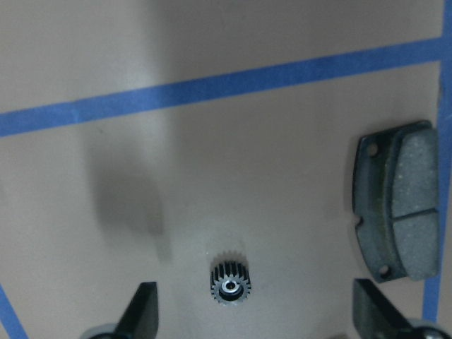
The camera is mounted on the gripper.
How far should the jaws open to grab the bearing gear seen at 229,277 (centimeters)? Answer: 2.1 cm
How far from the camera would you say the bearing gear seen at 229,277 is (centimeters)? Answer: 17.1 cm
